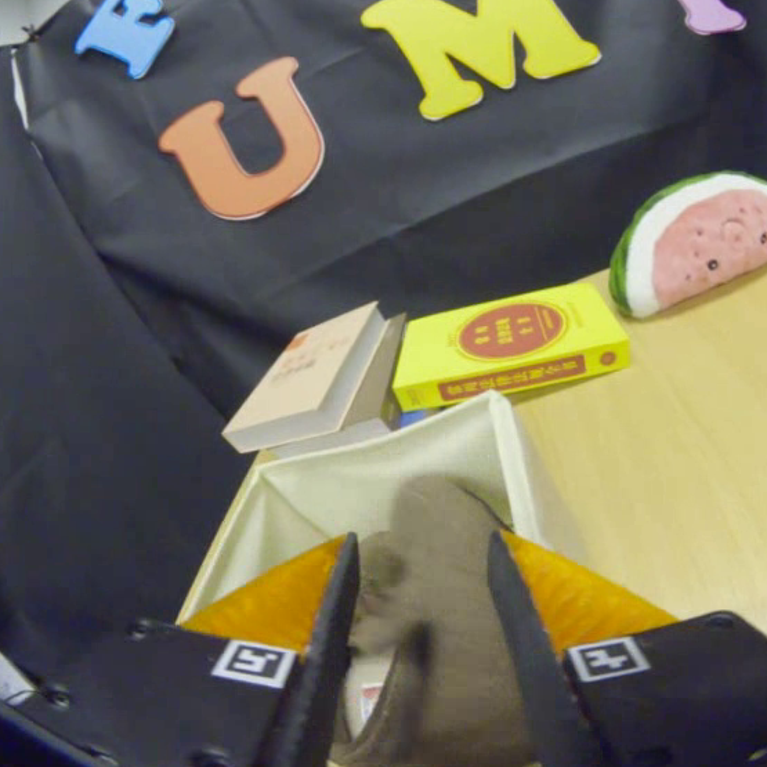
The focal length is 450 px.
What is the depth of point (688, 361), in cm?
40.4
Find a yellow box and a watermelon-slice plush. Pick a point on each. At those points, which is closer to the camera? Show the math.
Yellow box: pixel (542, 337), depth: about 47.9 cm
Watermelon-slice plush: pixel (720, 220), depth: about 42.7 cm
Compare the depths: 42.7 < 47.9
Closer: watermelon-slice plush
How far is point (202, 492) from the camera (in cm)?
83.1
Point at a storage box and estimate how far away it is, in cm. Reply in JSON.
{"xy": [315, 496], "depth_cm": 28.4}
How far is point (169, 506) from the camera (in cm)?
75.0
